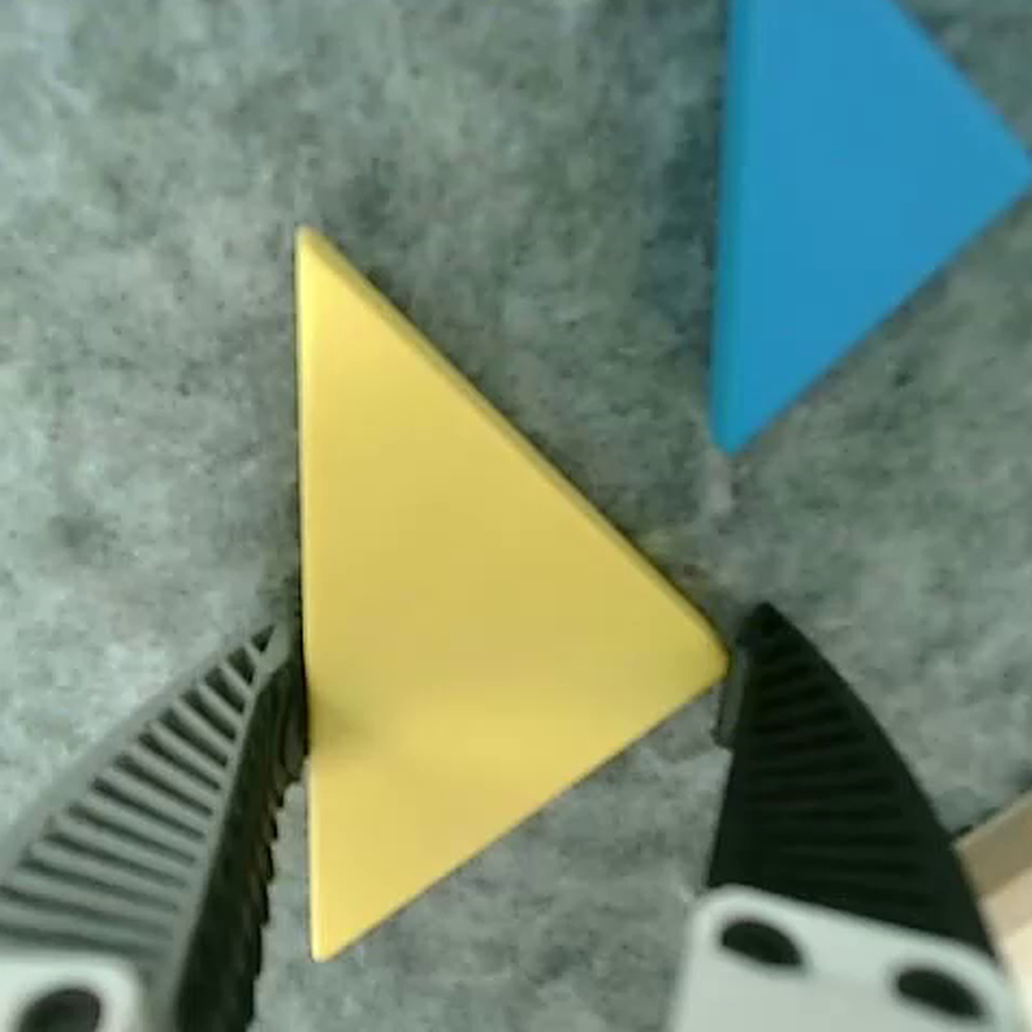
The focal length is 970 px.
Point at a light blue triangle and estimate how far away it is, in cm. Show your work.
Location: (827, 189)
Endpoints: (718, 219), (981, 230)
Apparent size = √((981 − 718)² + (230 − 219)²) = 263 px
True size ≈ 2.3 cm
Depth = focal length × true size ÷ apparent size = 970 × 2.3 ÷ 263 = 8.5 cm
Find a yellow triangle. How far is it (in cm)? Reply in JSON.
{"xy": [438, 622], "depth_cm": 11.1}
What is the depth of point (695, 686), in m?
0.116
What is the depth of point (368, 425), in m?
0.098
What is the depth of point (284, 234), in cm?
9.1
